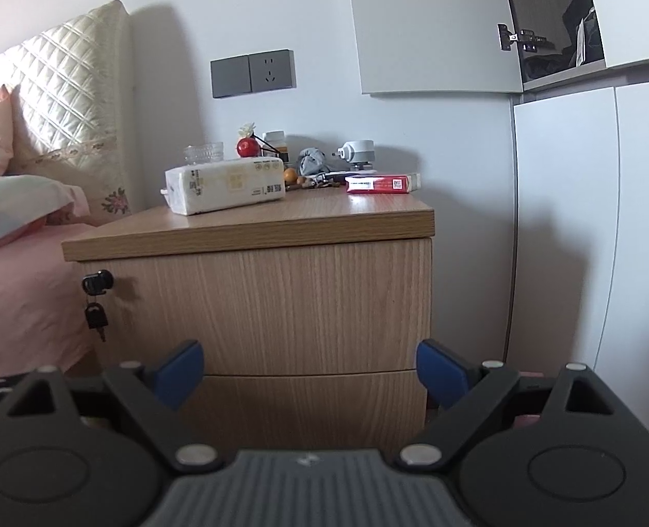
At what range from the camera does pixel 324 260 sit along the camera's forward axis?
0.362 meters

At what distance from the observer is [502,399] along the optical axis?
7.4 cm

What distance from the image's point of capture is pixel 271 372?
1.318ft

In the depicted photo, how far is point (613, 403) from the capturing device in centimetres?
6.4

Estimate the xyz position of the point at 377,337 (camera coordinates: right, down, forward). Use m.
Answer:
(0.054, 0.075, 0.383)

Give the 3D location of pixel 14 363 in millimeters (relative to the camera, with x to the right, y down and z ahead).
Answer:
(-389, 131, 354)

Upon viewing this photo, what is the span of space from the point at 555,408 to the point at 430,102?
781 mm

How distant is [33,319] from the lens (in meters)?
0.405

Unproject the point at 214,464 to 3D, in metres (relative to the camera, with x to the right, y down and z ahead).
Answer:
(-0.018, 0.033, 0.055)

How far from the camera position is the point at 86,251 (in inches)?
14.37

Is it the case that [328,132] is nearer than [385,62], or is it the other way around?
[385,62]

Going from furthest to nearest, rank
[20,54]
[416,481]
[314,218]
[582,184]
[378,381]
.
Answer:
[20,54] → [582,184] → [378,381] → [314,218] → [416,481]

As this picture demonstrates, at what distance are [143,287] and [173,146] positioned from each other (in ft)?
1.679

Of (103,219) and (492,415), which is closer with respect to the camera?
(492,415)

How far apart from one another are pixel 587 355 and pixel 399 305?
0.400m

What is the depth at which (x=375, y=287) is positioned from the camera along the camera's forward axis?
368mm

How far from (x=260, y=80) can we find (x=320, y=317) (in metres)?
0.580

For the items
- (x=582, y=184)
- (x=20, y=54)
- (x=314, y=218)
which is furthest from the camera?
(x=20, y=54)

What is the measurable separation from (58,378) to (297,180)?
0.590 meters

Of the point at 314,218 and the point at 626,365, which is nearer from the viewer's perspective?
the point at 314,218

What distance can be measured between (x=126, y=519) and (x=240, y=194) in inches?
17.45

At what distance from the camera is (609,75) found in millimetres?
394

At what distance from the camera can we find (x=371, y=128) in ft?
2.489
